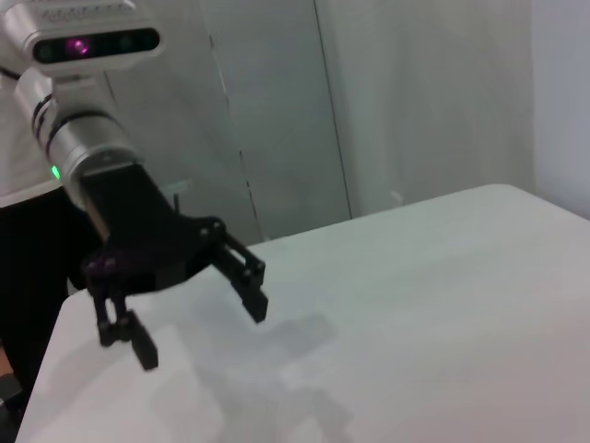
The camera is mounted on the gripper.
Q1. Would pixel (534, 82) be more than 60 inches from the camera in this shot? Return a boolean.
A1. False

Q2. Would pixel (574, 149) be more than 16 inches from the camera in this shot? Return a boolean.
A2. True

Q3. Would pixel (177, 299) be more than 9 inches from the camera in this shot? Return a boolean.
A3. True

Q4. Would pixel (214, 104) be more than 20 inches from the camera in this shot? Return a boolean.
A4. True

